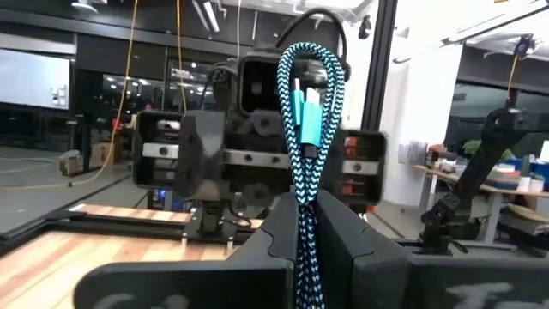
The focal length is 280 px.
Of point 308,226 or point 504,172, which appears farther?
point 504,172

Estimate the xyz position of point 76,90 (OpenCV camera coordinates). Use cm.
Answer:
(-302.6, -100.3, 414.7)

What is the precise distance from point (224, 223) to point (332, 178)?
0.55 m

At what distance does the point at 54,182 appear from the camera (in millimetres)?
3470

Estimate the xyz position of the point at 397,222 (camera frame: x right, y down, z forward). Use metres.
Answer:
(1.568, 0.857, 3.609)

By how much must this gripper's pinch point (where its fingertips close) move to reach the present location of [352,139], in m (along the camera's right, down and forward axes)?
(0.049, -0.033, 0.109)

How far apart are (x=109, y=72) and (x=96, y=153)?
1276mm

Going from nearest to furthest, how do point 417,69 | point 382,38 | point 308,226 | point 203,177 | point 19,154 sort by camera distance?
point 308,226 < point 203,177 < point 382,38 < point 417,69 < point 19,154

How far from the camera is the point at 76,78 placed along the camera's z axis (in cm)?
417.0

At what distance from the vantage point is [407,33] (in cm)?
388.5

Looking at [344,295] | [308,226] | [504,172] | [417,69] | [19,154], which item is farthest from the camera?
[19,154]

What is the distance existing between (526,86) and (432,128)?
2.35m

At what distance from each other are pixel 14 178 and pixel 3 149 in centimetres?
161.0

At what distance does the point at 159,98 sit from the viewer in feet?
14.29

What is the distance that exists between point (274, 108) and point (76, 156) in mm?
4871

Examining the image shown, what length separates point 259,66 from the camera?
22.6cm

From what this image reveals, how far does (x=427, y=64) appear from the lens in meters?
3.86

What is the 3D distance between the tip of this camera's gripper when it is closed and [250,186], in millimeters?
119

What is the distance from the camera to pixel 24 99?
4080 millimetres

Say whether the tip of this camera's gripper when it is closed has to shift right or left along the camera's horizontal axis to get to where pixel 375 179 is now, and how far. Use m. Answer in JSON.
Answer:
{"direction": "right", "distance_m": 0.068}

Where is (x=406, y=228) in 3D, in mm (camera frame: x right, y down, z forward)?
(1599, 890, 3431)

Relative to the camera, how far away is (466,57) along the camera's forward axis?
4664 millimetres

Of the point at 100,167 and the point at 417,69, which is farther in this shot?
the point at 100,167

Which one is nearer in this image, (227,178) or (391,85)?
(227,178)

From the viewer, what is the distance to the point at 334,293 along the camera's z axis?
0.226 feet

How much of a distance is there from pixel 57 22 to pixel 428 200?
19.875 ft

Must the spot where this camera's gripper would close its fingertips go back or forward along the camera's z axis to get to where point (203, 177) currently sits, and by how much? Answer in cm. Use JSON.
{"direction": "forward", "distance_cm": 8.2}
